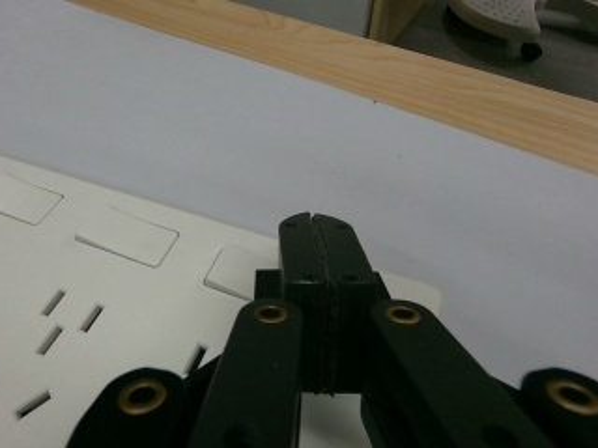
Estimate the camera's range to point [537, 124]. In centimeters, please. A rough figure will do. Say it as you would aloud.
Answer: twenty-four centimetres
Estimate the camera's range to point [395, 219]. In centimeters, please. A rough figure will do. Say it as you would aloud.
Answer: sixteen centimetres
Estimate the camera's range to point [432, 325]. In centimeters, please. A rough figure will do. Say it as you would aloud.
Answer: seven centimetres
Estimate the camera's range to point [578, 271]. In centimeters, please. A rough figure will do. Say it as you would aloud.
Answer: fifteen centimetres
